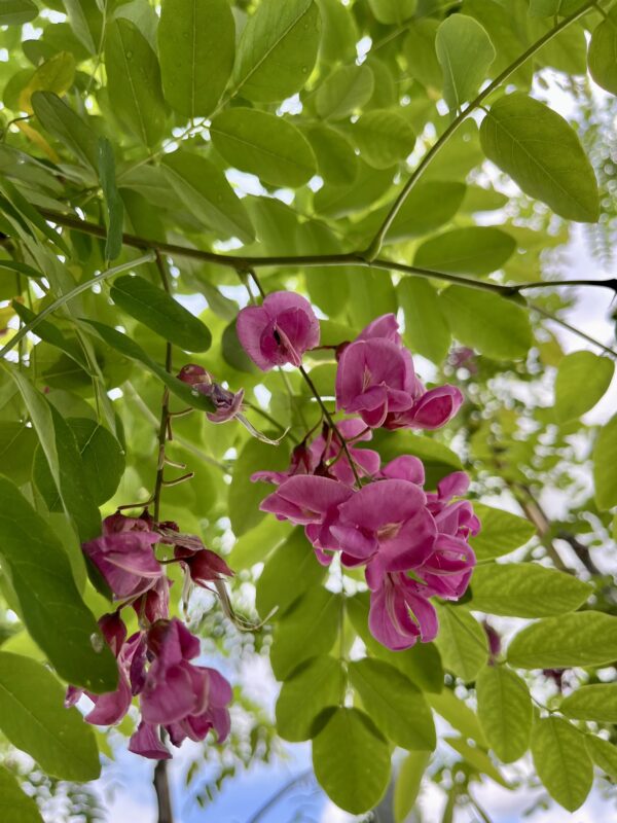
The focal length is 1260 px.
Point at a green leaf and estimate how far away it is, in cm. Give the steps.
Pixel: (61, 460)
Edges: (15, 371), (94, 536)
Size in pixels = √((94 − 15)² + (536 − 371)²) = 183 px
Actual size ≈ 3.9 cm
Distance from the camera = focal length × actual size / size in pixels = 1260 × 3.9 / 183 = 26.9 cm
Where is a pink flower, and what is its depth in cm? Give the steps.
Pixel: (386, 526)
Edges: (332, 526), (434, 526)
Size in pixels = 434 − 332 = 102 px
Actual size ≈ 2.3 cm
Distance from the camera = focal length × actual size / size in pixels = 1260 × 2.3 / 102 = 28.4 cm
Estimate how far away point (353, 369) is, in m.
0.315
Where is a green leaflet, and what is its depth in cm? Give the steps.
Pixel: (541, 155)
Edges: (494, 103), (596, 219)
Size in pixels = √((596 − 494)² + (219 − 103)²) = 154 px
Actual size ≈ 4.3 cm
Distance from the camera = focal length × actual size / size in pixels = 1260 × 4.3 / 154 = 35.2 cm
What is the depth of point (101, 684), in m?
0.241
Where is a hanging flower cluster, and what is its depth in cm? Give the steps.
Pixel: (358, 477)
Edges: (296, 295), (435, 635)
Size in pixels = √((435 − 296)² + (635 − 295)²) = 367 px
Actual size ≈ 8.9 cm
Distance from the camera = focal length × actual size / size in pixels = 1260 × 8.9 / 367 = 30.6 cm
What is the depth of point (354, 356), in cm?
31.4
